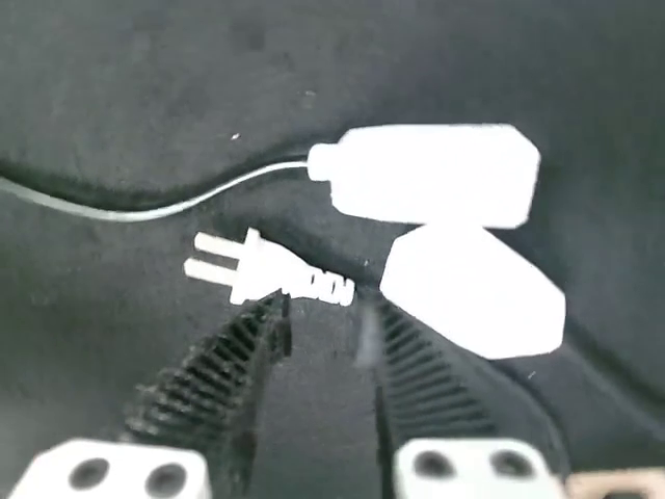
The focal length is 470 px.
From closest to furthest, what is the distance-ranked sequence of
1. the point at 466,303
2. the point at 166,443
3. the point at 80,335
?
the point at 166,443 < the point at 466,303 < the point at 80,335

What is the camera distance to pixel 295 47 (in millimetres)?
132

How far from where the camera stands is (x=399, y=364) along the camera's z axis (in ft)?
0.33

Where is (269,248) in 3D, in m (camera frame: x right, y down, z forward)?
(-0.019, 0.002, 0.154)

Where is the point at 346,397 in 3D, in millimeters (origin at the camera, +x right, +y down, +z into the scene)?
(7, 58, 177)

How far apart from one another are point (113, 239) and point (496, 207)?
12.4 centimetres

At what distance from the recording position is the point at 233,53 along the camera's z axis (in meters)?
0.13

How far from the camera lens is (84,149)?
15.1 cm

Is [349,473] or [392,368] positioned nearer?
[392,368]

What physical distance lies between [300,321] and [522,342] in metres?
0.07

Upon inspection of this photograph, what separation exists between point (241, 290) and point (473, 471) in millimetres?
102

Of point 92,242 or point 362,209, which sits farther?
point 92,242

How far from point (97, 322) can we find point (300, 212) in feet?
0.30

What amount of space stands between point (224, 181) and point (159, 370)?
8.3cm

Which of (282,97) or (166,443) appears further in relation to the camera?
(282,97)

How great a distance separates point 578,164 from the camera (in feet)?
0.44

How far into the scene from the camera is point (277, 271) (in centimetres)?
15.5

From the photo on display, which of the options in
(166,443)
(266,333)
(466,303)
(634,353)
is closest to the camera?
(166,443)

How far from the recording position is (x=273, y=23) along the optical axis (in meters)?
0.13

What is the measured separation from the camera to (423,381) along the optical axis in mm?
96

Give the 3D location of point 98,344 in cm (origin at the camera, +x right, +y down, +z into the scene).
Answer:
(-8.7, 3.9, 18.1)

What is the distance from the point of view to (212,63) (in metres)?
0.14

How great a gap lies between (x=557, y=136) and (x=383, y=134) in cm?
5.0
